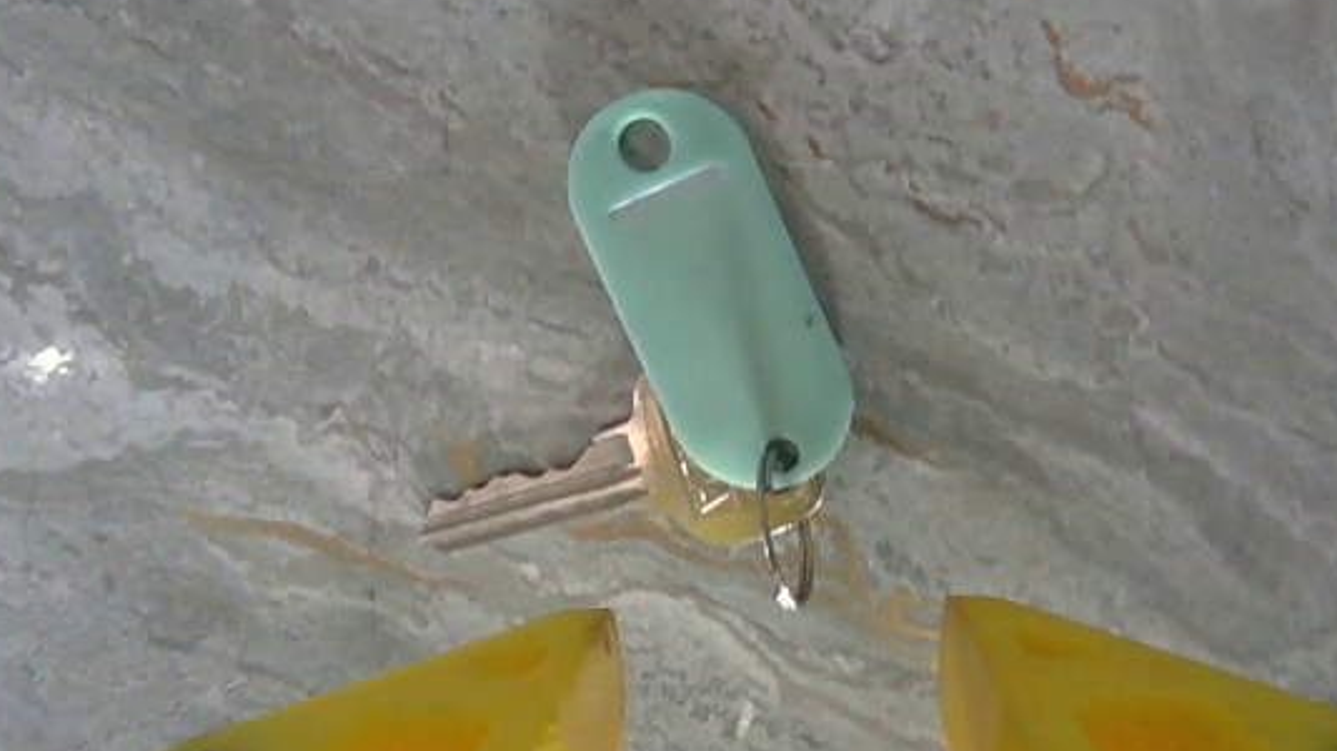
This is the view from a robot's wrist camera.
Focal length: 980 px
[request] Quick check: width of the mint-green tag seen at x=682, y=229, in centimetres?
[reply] Around 2.2 cm, I'd say.
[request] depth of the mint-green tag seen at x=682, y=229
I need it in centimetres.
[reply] Looks like 11.4 cm.
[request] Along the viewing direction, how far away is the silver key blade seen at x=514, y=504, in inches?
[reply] Roughly 5.0 in.
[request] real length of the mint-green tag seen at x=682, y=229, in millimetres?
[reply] I'd guess 50 mm.
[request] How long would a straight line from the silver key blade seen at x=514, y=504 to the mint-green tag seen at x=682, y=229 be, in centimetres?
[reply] I'd say 4.3 cm.
